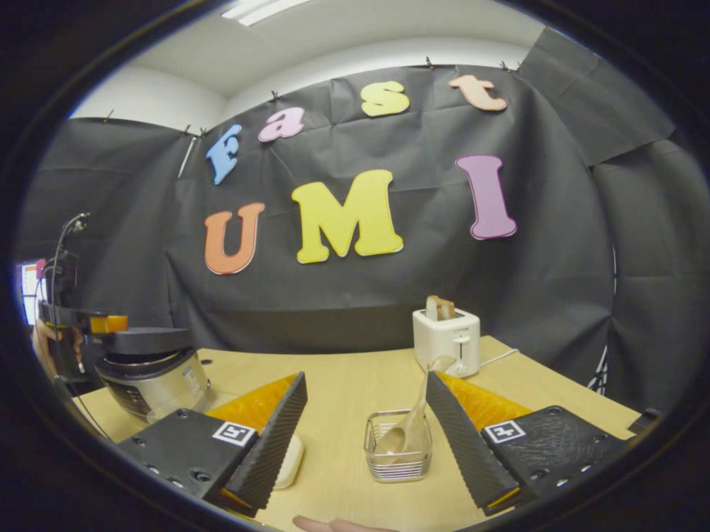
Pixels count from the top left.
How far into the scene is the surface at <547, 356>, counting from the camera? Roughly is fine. 56 cm.
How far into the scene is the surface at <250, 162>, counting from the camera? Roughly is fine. 96 cm.
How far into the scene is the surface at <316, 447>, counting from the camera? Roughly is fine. 28 cm.
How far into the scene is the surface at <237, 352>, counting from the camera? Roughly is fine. 87 cm.
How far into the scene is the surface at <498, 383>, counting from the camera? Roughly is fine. 40 cm.
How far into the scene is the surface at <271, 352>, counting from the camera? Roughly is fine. 86 cm.
